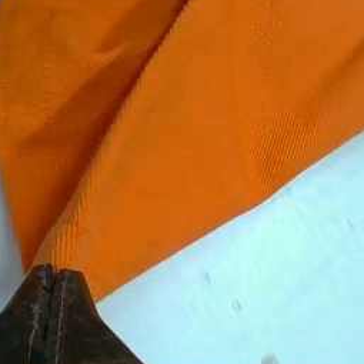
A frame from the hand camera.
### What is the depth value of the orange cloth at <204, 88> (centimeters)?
23.3

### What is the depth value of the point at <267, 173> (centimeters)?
24.3

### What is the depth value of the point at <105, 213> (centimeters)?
20.5

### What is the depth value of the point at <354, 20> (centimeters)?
26.0

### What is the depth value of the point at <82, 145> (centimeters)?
21.5

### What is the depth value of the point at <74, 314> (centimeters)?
10.5

